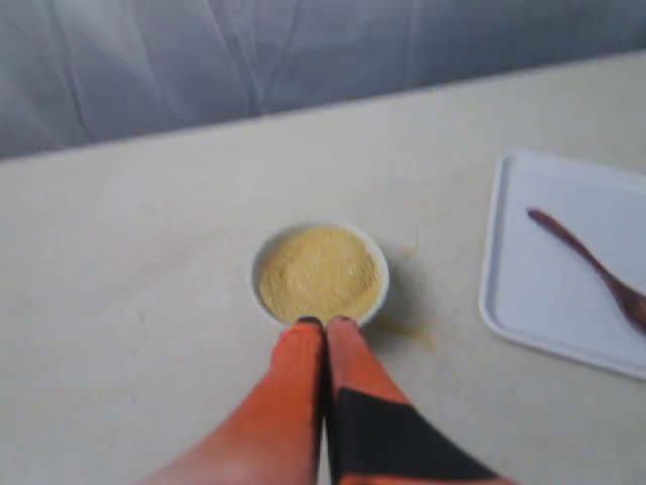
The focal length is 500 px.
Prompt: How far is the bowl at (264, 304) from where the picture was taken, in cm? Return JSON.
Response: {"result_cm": 43.4}

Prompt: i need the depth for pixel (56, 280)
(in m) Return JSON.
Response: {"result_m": 0.509}

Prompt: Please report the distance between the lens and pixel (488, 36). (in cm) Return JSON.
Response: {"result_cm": 80.5}

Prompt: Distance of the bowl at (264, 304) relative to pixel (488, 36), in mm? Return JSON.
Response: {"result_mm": 611}

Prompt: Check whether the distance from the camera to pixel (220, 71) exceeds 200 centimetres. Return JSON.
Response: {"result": false}

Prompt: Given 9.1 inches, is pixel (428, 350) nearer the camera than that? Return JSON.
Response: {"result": false}

